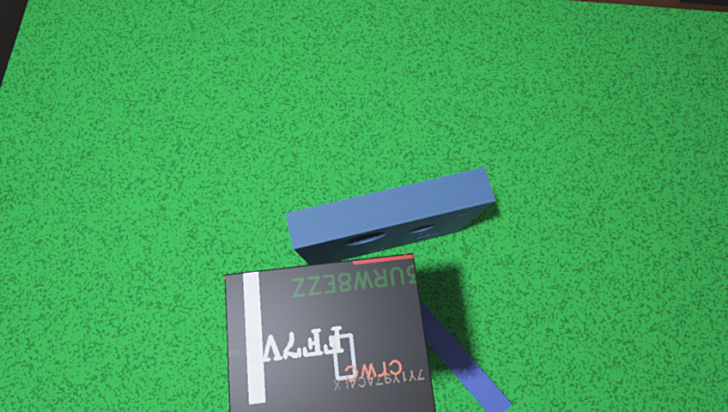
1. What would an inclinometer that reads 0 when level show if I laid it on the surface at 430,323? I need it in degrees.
0 degrees
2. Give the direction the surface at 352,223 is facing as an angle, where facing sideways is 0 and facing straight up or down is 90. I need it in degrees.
90 degrees
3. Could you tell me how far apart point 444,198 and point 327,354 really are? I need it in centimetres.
18 centimetres
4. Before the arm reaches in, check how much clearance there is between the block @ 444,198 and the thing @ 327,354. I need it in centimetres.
3 centimetres
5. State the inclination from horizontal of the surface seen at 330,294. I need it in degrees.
0 degrees
